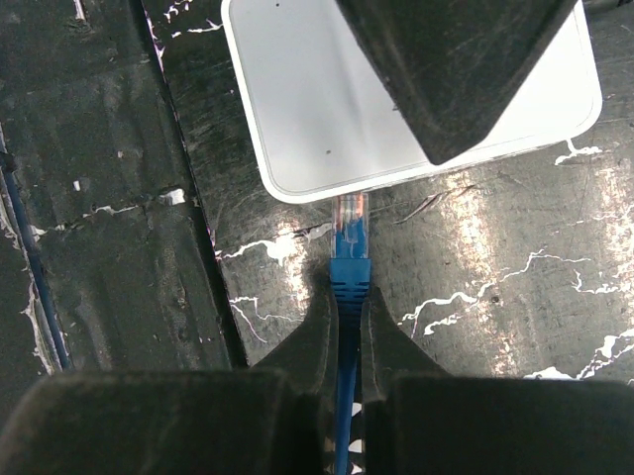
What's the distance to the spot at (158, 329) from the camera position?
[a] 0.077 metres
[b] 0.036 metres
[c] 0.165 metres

[c] 0.165 metres

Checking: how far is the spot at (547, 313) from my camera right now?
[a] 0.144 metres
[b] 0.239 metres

[a] 0.144 metres

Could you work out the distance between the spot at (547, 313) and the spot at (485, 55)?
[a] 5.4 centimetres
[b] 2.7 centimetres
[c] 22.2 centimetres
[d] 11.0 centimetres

[d] 11.0 centimetres

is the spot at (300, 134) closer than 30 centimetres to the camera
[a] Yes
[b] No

[a] Yes

